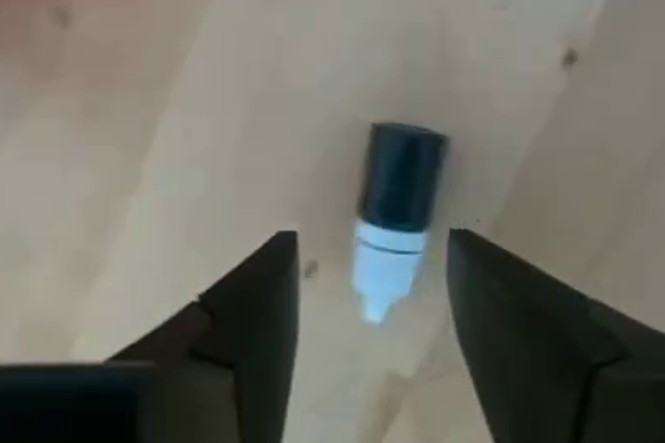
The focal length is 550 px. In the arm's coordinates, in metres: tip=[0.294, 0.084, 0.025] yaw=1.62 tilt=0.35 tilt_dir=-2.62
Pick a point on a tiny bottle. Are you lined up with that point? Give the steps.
Tiny bottle: pixel (394, 211)
Going straight down, the gripper lands at: (375, 234)
Offset right in the picture ≈ 0.004 m
Offset up in the picture ≈ 0.006 m
Picture right, in the arm's axes = (cos(yaw), sin(yaw)) = (cos(1.62), sin(1.62)) = (-0.049, 0.999)
Picture up, in the arm's axes = (-sin(yaw), cos(yaw)) = (-0.999, -0.049)
Move = offset right × picture right + offset up × picture up = 0.004 × (-0.049, 0.999) + 0.006 × (-0.999, -0.049) = (-0.006, 0.004) m
Target = tip + move = (0.294, 0.084) + (-0.006, 0.004) = (0.288, 0.088) m
Length of the move = √((-0.006)² + 0.004²) = 0.007 m
Lined up (within 0.02 m)? 0.007 < 0.02, so yes
